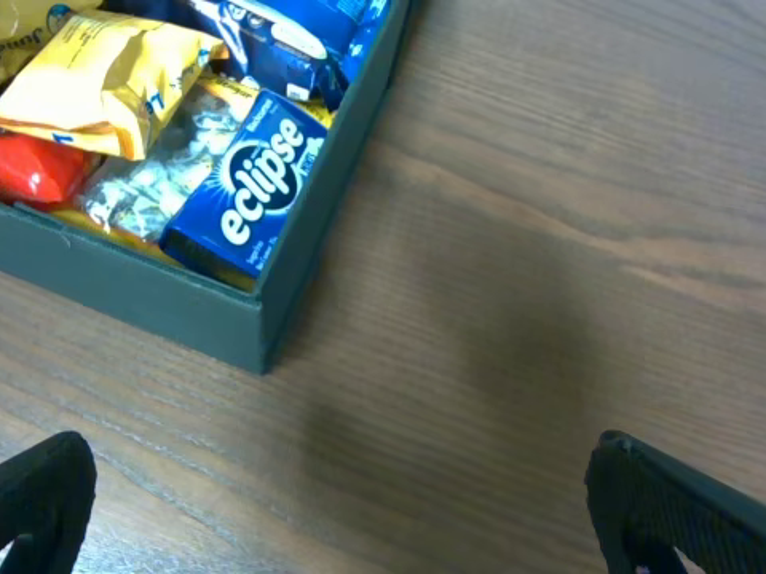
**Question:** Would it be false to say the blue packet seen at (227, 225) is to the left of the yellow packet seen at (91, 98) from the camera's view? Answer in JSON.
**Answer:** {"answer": "yes"}

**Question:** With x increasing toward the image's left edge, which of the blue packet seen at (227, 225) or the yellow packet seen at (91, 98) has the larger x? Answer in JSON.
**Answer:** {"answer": "the yellow packet"}

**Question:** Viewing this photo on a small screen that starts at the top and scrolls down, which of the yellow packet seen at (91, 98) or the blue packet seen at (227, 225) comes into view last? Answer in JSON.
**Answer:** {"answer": "the blue packet"}

